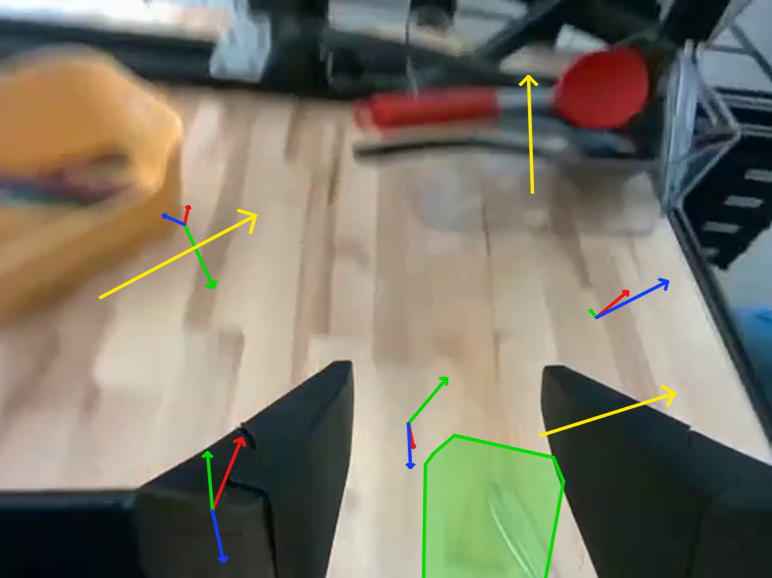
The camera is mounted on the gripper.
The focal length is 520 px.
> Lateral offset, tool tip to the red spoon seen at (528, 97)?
0.092 m right.
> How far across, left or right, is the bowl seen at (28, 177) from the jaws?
0.268 m left.
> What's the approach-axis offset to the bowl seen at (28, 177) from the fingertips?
0.263 m.
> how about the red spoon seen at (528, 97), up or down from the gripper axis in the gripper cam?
Up.
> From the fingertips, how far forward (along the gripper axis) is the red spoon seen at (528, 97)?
0.358 m.
